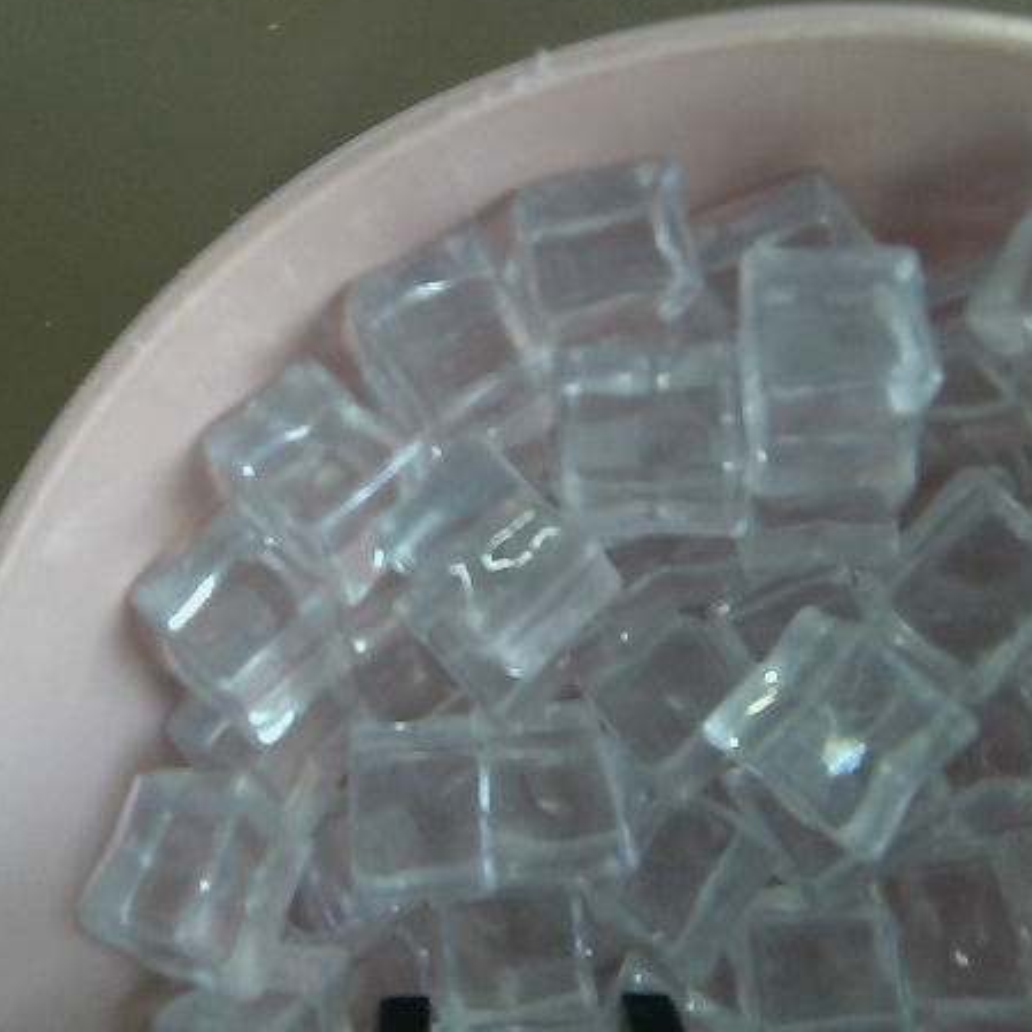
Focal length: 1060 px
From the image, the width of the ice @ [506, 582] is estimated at 2.9 cm.
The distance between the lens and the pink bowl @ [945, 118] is 12.4 cm.
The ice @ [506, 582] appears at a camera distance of 13.9 cm.
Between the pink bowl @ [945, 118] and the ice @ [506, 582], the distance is 7.6 cm.
